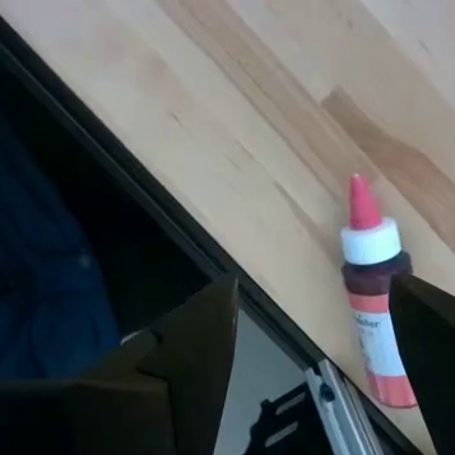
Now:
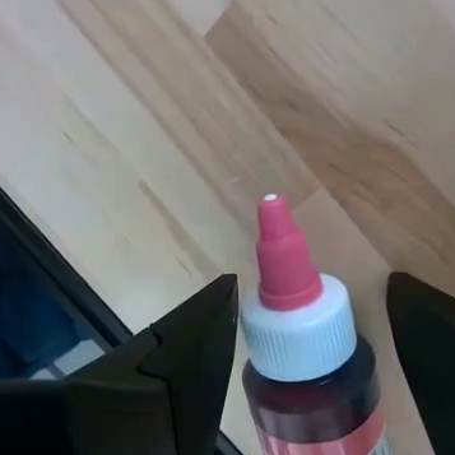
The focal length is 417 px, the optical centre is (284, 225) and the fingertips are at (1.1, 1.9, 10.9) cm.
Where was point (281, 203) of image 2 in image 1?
[361, 180]
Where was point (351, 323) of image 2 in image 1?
[397, 236]
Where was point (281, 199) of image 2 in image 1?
[361, 178]
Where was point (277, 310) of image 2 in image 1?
[359, 231]
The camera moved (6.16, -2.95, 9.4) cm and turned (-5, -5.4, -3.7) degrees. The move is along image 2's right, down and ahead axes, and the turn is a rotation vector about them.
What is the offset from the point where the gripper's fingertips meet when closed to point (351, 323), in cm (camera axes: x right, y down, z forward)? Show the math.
Same point in image 1: (397, 236)
Lens distortion: small
With the camera's turn undone = (397, 236) rotated by (5, 5.4, 3.7) degrees = (441, 208)
Shift in y = 208 − 323 = -115 px
Pixels from centre = 208 − 225 = -17 px
Depth = (focal length × move down − pixels from centre × move ahead) ÷ shift = (417 × (-2.95) − (-17) × 9.4) ÷ (-115) = (-1230.15 − (-159.8)) ÷ (-115) = -1070.35 ÷ (-115) = 9.3 cm
Right of the camera = (x − centre x) × depth ÷ focal length = (351 − 284) × 9.3 ÷ 417 = 1.5 cm
Down from the camera = (y − centre y) × depth ÷ focal length = (323 − 225) × 9.3 ÷ 417 = 2.2 cm
Offset = (right, down, depth) − fingertips = (1.5, 2.2, 9.3) − (1.1, 1.9, 10.9) = (0.4, 0.3, -1.6) cm
Is that point where the fingertips would close? yes
